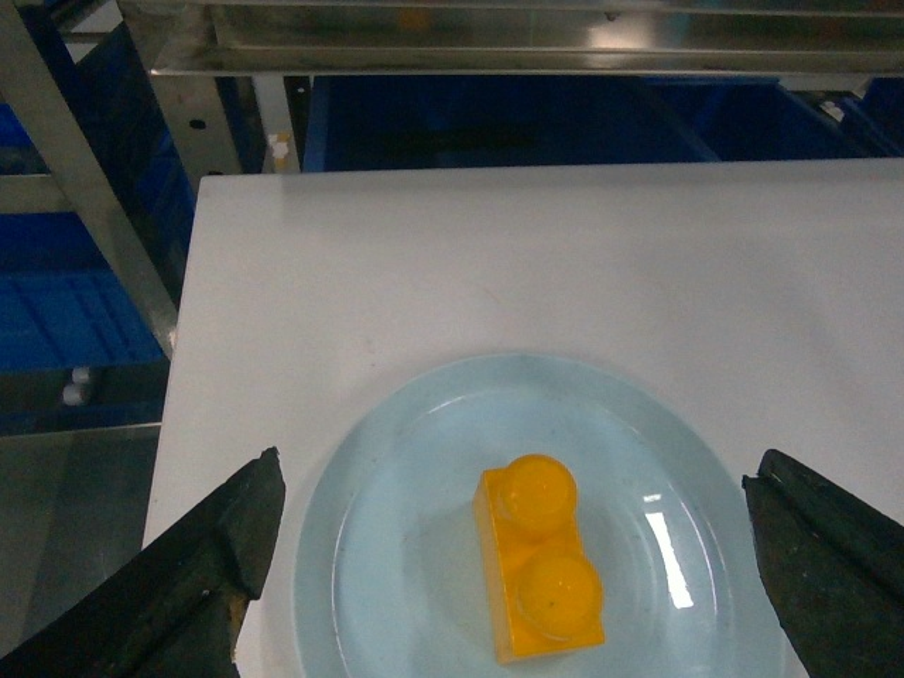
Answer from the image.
Which horizontal and vertical shift centers the end effector on the orange-yellow stepped brick seen at (x=544, y=586)?
[1] right 0.015 m; down 0.075 m [2] right 0.015 m; up 0.075 m
Answer: 1
Which way must you shift to be aligned with the light-blue plate seen at (x=390, y=599): left or right?
[1] left [2] right
Answer: 1
In the gripper's own coordinates, how far up or down is the light-blue plate seen at (x=390, y=599) from its approach axis?
[1] up 0.118 m [2] down 0.118 m
Answer: 2
Estimate how far from the lens the light-blue plate seen at (x=390, y=599) is.
[1] 0.148 m [2] 0.215 m
Answer: 2
